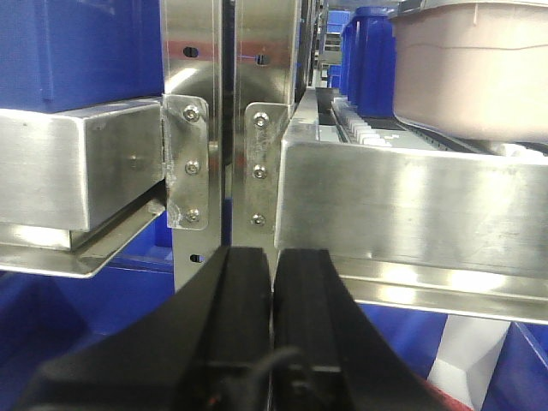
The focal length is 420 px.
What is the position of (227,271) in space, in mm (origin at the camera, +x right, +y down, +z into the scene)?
(-9, 20, 102)

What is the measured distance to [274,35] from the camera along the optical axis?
321mm

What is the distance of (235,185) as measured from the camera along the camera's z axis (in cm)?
37.8

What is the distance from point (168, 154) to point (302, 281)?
0.970 feet

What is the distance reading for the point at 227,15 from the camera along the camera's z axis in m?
0.322

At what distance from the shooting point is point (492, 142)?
0.469 meters

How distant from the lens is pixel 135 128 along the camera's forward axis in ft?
1.056

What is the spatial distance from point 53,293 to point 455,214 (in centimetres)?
86.3

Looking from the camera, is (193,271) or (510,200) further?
(193,271)

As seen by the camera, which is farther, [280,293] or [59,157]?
[59,157]

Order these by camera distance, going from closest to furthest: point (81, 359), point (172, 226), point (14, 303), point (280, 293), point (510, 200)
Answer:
point (81, 359) → point (280, 293) → point (510, 200) → point (172, 226) → point (14, 303)

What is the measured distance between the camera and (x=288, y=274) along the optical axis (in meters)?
0.098

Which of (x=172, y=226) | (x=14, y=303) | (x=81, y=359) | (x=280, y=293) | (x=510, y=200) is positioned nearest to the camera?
(x=81, y=359)

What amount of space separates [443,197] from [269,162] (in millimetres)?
158

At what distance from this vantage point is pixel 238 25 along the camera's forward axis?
1.061 ft

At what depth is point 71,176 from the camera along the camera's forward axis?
0.829 feet

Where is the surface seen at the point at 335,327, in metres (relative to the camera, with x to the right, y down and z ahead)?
(0.013, 0.026, 0.078)

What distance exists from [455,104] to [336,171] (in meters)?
0.276

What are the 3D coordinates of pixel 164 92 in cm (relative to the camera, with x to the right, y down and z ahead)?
(-8.2, -8.0, 35.5)

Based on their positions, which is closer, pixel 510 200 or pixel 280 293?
pixel 280 293

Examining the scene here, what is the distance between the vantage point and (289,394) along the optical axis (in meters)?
0.070

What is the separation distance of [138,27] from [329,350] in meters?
0.446

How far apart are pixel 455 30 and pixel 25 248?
0.429 metres
